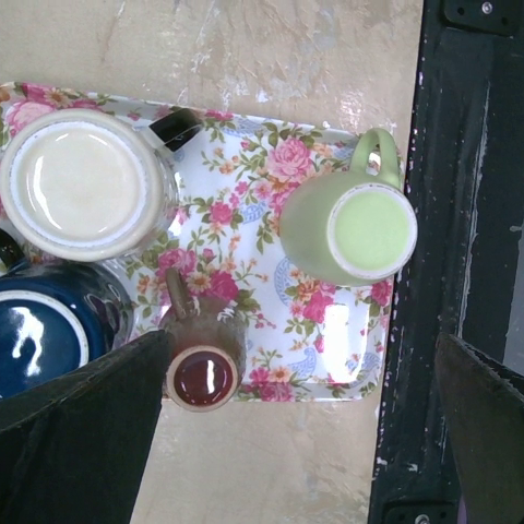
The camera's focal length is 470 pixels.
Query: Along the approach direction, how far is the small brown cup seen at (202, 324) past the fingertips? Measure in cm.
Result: 8.9
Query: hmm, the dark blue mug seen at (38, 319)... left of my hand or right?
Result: left
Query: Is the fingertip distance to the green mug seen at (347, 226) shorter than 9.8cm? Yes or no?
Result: no
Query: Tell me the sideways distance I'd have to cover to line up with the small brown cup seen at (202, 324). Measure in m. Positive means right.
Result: -0.071
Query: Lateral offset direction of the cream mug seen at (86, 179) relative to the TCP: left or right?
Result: left
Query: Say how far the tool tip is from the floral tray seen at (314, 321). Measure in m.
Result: 0.232
